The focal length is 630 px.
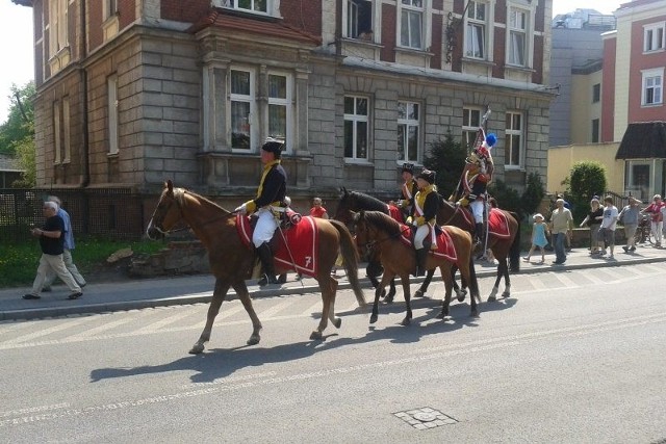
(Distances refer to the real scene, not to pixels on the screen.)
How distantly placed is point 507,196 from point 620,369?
54.3ft

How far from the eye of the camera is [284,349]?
8258 millimetres

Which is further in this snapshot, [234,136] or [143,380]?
[234,136]

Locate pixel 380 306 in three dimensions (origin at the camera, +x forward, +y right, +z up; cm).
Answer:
(1174, 88, -157)

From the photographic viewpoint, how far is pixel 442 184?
2155 cm

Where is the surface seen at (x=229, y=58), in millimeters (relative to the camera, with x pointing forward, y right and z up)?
(18578, -3057, 4824)

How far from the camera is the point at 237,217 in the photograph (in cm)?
856

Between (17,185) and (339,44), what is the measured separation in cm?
2395

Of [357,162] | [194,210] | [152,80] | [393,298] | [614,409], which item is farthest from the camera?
[357,162]

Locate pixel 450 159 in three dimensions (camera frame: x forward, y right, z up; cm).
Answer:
(2205, 410, 219)

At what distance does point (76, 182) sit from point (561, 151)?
2983 cm

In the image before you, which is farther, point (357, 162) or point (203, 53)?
point (357, 162)

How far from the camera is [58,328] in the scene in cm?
996

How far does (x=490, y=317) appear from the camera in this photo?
10.6 metres

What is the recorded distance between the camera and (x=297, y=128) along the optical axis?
2017 centimetres

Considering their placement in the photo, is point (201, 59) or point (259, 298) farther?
point (201, 59)

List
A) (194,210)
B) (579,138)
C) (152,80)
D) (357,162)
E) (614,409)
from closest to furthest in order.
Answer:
1. (614,409)
2. (194,210)
3. (152,80)
4. (357,162)
5. (579,138)

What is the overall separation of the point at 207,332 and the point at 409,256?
11.3ft

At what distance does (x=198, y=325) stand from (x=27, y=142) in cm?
3768

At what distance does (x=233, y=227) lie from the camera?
334 inches

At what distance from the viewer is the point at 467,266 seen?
11.0 m

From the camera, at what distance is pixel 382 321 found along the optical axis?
33.4 feet

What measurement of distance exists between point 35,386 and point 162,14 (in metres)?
14.3
